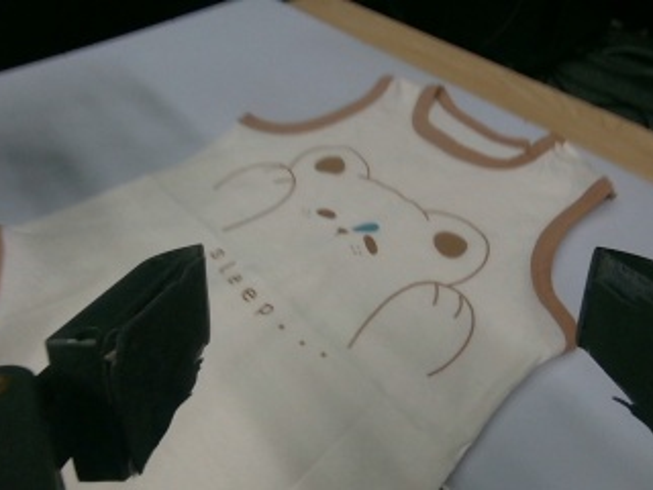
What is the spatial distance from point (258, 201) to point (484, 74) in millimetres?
297

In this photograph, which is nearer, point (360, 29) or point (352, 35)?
point (352, 35)

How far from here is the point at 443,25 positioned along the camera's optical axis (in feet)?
5.015

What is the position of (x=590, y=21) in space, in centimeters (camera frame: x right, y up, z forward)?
(101.2, 85.7, 163.6)

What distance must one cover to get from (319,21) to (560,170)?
34.0cm

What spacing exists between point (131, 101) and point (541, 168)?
1.166ft

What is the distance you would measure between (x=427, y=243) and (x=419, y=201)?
39 mm

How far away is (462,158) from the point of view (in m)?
0.327

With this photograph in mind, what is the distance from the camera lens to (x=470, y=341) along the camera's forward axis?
0.226 meters

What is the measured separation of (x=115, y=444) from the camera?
6.3 cm

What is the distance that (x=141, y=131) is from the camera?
14.80 inches

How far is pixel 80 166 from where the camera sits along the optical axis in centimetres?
34.9

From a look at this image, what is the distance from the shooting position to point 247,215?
299mm

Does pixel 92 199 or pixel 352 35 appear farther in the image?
pixel 352 35

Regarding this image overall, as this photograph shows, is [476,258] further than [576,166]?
No

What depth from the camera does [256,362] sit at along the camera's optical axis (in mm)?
226

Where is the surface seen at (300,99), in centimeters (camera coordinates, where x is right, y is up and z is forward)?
(-2.2, 13.1, 39.8)

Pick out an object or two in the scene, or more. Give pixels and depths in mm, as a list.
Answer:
- bodysuit [323,266]: 266 mm
